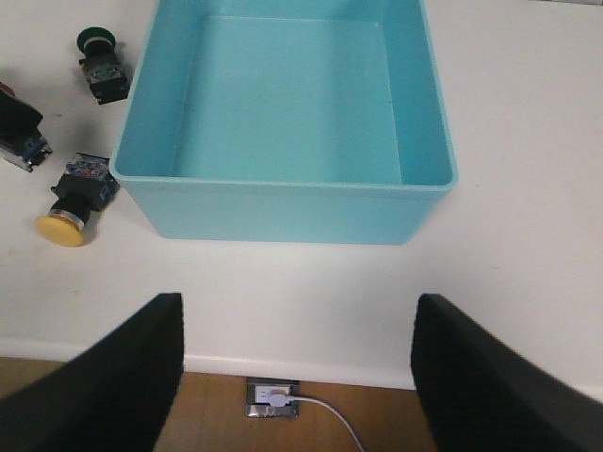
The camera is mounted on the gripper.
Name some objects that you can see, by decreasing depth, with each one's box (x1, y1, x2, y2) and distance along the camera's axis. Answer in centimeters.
1. light blue plastic bin: [111, 0, 456, 243], 47.4 cm
2. small electronic device: [76, 26, 129, 105], 46.3 cm
3. small electronic device: [35, 153, 119, 247], 39.6 cm

